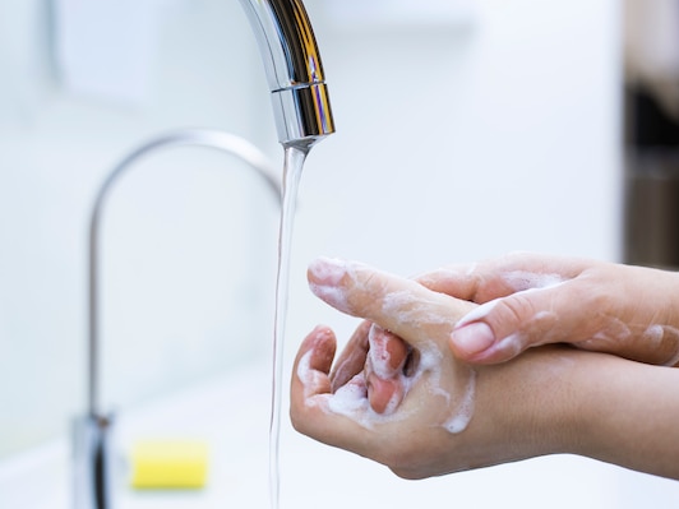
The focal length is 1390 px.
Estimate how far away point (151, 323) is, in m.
1.49
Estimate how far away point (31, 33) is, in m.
1.24
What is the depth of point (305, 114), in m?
0.81
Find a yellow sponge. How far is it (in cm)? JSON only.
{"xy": [169, 464], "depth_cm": 122.2}
